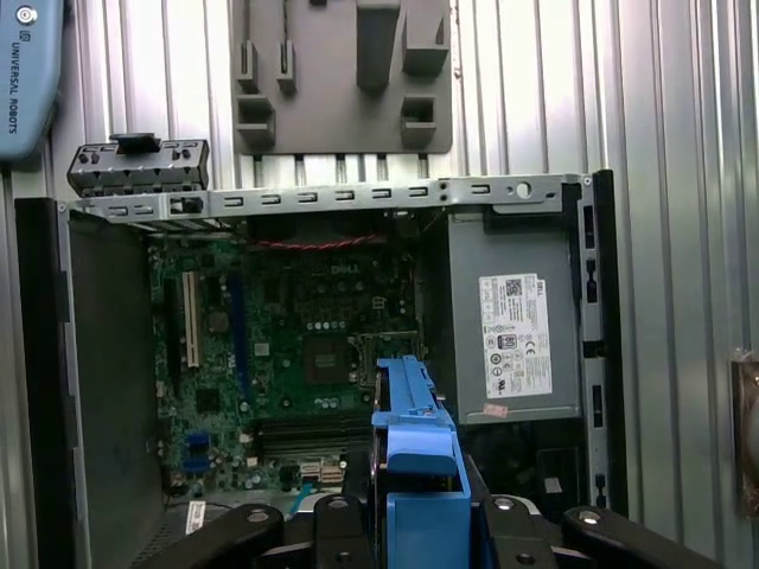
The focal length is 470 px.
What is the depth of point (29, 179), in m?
0.443
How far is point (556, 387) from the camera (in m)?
0.299
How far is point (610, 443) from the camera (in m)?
0.290
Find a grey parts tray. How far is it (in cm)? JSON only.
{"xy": [336, 76], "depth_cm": 44.7}
